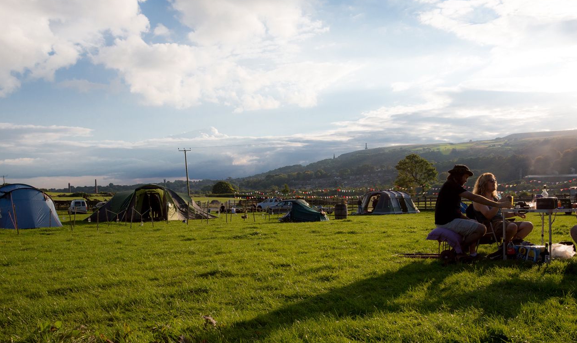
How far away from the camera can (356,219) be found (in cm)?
2122

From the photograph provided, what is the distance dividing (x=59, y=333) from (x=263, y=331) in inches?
76.4

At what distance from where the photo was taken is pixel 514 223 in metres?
7.05

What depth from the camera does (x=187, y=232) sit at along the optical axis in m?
15.4

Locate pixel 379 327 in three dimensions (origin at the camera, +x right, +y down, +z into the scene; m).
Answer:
(0.94, 1.60, 4.02)

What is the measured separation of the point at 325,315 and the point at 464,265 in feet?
11.1

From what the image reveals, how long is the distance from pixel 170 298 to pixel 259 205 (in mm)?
42232

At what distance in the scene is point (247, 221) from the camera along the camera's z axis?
23.0 meters

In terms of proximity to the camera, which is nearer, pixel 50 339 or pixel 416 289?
pixel 50 339

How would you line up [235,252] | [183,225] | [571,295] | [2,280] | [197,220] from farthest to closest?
[197,220] > [183,225] > [235,252] > [2,280] > [571,295]

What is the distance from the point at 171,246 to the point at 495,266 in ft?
26.9

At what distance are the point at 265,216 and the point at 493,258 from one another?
2375 centimetres

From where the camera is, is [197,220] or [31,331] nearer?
[31,331]

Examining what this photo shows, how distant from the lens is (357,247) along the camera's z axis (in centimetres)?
944

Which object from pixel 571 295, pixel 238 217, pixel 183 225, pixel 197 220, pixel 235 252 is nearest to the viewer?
pixel 571 295

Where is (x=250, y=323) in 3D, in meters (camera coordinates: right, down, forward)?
(-0.40, 1.68, 4.45)

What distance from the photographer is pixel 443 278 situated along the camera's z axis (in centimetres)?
588

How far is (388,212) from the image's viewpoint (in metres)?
25.7

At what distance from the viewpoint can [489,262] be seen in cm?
681

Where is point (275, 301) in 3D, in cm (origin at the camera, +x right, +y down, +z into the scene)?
(-15, 170, 523)

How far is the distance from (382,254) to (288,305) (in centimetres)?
373

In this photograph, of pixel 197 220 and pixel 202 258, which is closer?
pixel 202 258

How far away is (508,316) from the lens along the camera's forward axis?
13.5 ft
